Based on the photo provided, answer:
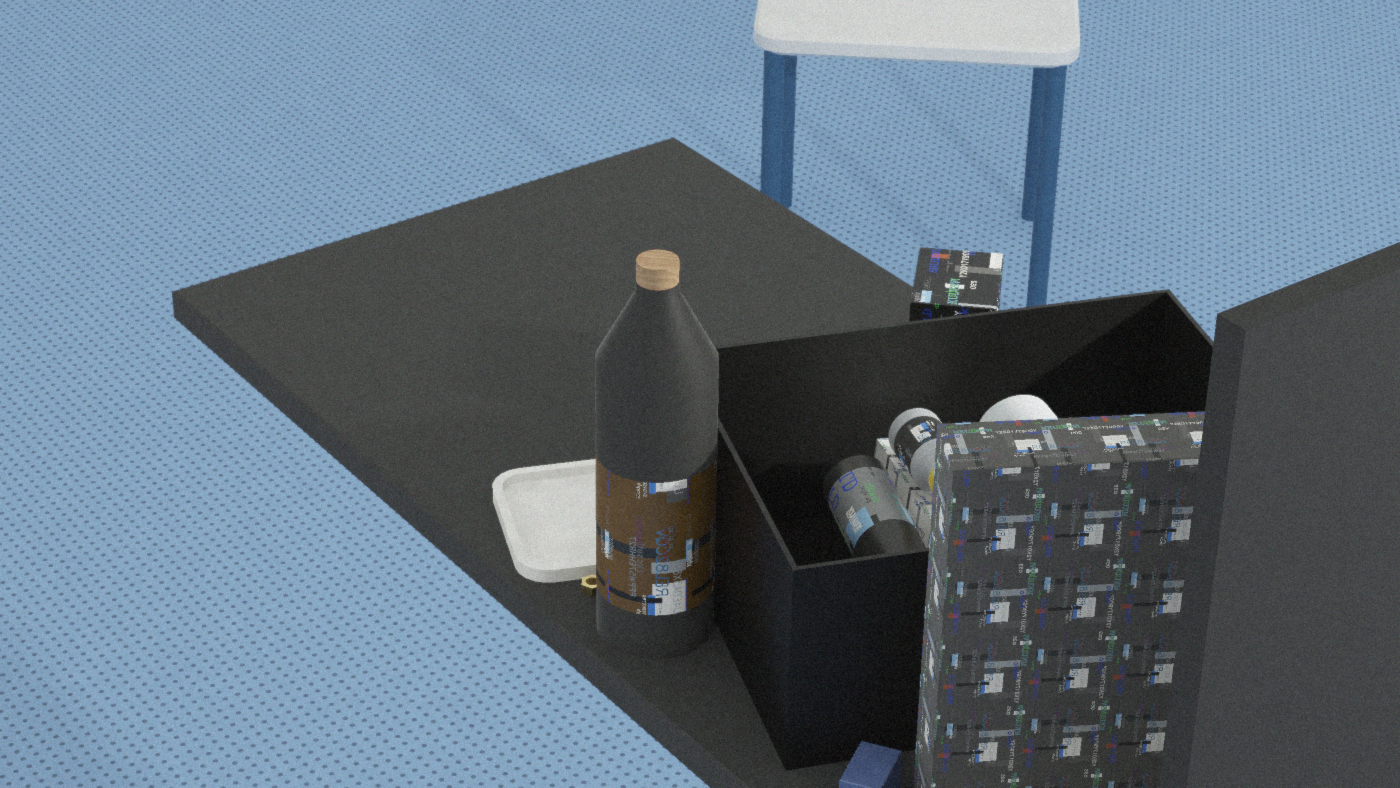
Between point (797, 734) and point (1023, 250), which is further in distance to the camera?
point (1023, 250)

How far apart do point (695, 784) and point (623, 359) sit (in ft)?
4.29

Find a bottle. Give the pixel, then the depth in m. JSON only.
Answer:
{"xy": [656, 470], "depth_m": 2.040}

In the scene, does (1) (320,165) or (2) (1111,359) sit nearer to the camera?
(2) (1111,359)

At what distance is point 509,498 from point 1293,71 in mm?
2904

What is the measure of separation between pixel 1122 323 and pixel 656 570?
1.466 feet

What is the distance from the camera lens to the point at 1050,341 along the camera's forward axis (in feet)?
7.41

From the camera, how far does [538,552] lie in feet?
7.34

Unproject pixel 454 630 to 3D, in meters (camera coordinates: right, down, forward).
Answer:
(-0.296, 0.285, 3.478)

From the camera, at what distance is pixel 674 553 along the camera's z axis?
2079mm

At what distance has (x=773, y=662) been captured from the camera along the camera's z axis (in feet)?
6.60

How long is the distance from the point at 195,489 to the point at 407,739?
0.61 meters

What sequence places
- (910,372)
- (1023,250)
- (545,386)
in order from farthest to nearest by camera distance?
1. (1023,250)
2. (545,386)
3. (910,372)

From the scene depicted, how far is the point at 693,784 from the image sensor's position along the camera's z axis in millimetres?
3234

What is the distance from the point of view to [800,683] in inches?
77.93

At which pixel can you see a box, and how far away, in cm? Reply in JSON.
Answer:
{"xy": [1054, 600], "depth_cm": 186.6}

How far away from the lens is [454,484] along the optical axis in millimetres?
2324

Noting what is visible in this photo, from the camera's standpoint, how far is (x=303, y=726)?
331.4 centimetres

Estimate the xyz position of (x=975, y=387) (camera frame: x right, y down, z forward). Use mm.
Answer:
(216, -5, 2262)
